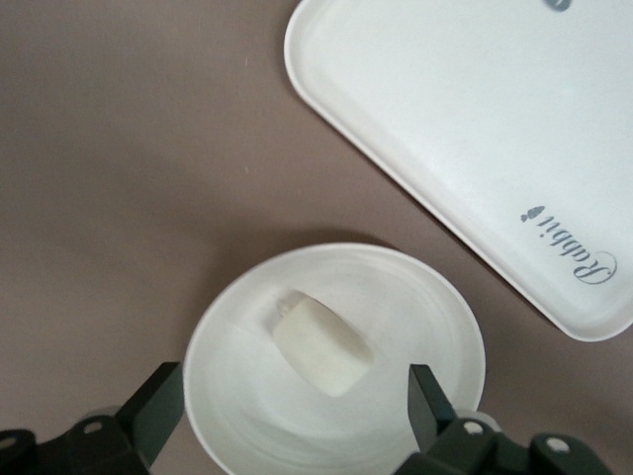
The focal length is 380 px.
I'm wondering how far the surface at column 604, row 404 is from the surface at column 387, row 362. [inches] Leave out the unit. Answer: 7.2
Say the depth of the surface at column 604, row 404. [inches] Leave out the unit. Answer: 11.8
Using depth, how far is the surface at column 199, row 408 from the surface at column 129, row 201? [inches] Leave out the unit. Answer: 5.5
